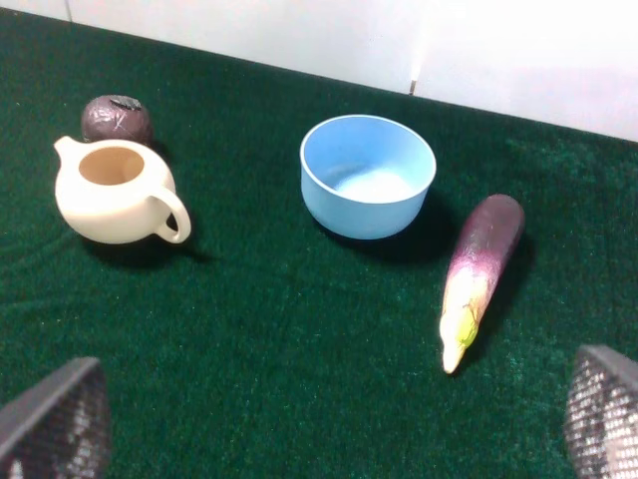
Of the two upright gridlines in a rule-of-thirds overlay, which one, right or left, is more distant from the teapot at column 116, row 197?
Answer: right
Held up as a printed transparency and seen from its printed side, which side of the eggplant at column 488, row 239 would the teapot at column 116, row 197 be on, left or right?
Answer: left
